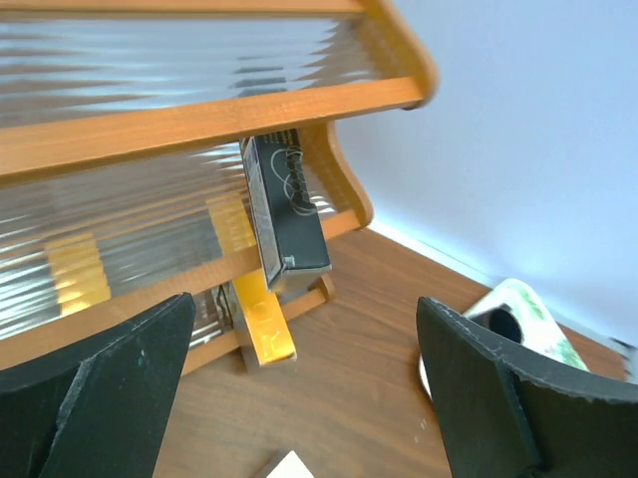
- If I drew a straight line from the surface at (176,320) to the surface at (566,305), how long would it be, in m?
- 0.773 meters
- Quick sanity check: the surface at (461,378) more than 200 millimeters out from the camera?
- No
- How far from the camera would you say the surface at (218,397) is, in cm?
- 41.3 centimeters
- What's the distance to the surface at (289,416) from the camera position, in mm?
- 435 millimeters
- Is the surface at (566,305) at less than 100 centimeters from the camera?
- Yes
